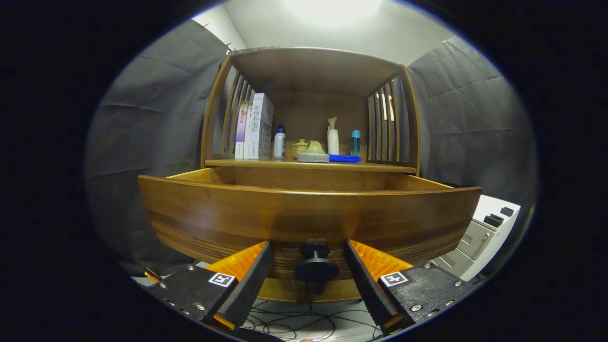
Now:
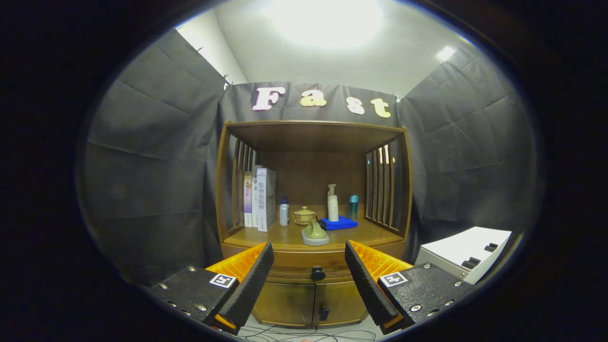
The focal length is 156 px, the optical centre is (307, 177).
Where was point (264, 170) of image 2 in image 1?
[261, 94]
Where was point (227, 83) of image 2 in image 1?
[229, 50]
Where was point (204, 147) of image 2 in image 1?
[203, 100]
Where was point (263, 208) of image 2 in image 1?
[256, 131]
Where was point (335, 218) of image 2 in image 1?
[335, 152]
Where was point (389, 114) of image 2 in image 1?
hidden
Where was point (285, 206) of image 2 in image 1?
[281, 135]
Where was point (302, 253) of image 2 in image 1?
[296, 168]
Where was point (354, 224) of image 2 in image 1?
[356, 159]
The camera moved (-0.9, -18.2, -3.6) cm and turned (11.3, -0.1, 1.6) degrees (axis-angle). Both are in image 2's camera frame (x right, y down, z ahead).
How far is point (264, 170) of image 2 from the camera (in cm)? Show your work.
Same point in image 1: (261, 94)
Lens distortion: too large to triangulate
Depth by eye ≈ 50.6 cm
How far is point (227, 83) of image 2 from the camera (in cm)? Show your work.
Same point in image 1: (229, 50)
Lens distortion: too large to triangulate
Depth by eye ≈ 119.1 cm
